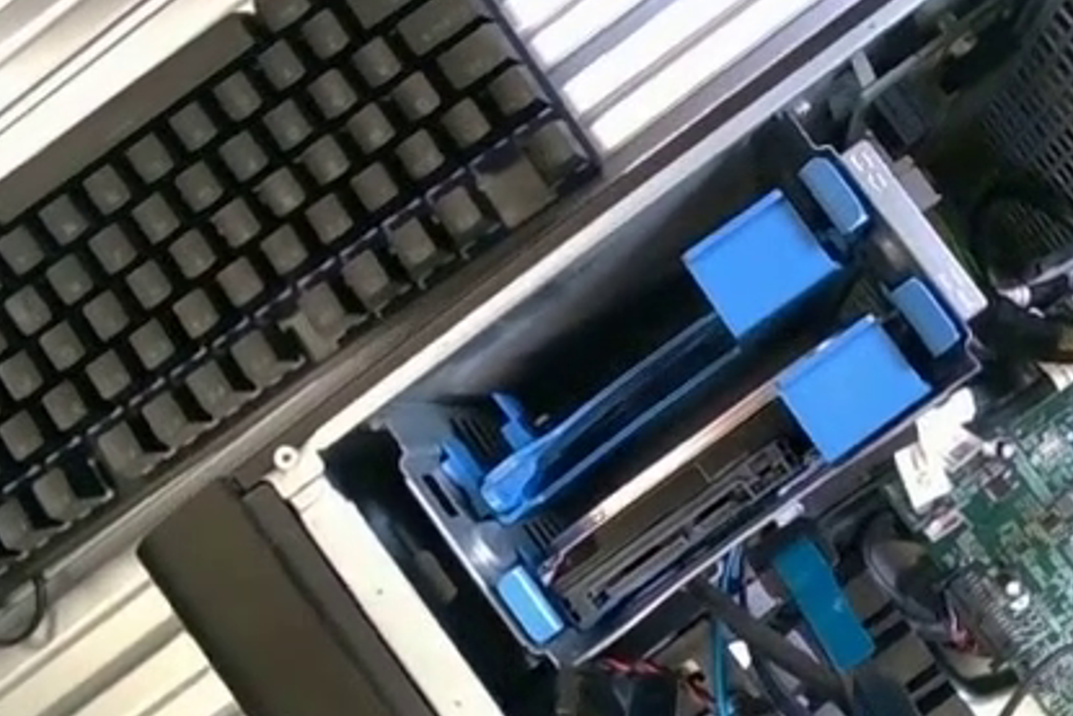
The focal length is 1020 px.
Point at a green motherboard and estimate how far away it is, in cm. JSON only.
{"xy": [1053, 518], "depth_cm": 34.8}
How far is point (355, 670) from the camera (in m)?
0.205
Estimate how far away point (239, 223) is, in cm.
35.5
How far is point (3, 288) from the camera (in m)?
0.363
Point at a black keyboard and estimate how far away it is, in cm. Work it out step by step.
Pixel: (345, 140)
Opposite edges: (52, 147), (242, 417)
Apparent size = sqrt((242 - 52)^2 + (417 - 147)^2) = 330 px
Actual size ≈ 11.9 cm
Depth = focal length * actual size / apparent size = 1020 * 11.9 / 330 = 36.8 cm
